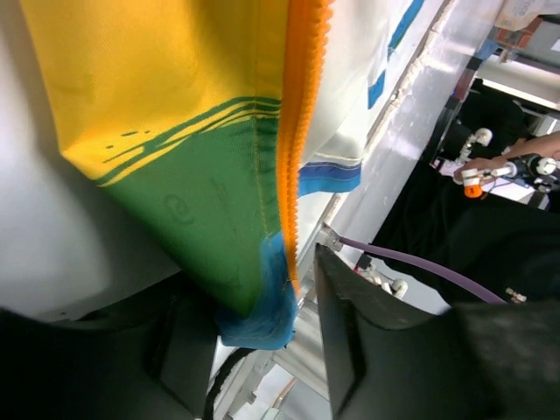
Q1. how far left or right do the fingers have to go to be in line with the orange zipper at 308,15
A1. It's 0.5 inches to the right.

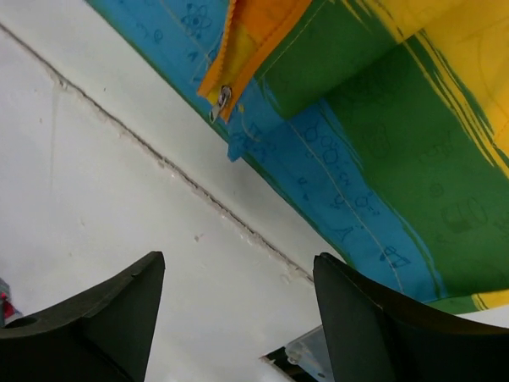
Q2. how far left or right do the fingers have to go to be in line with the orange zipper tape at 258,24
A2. It's 0.4 inches to the right.

